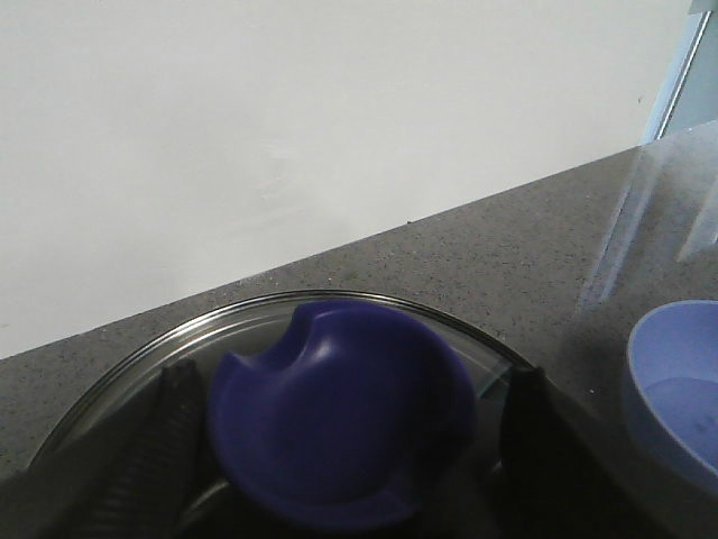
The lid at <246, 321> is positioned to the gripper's left.
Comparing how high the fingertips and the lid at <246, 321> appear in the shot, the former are lower.
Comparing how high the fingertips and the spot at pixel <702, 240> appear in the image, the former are lower.
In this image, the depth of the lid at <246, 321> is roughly 0.205m.
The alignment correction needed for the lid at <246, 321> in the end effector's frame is 0.041m to the left and 0.026m down.
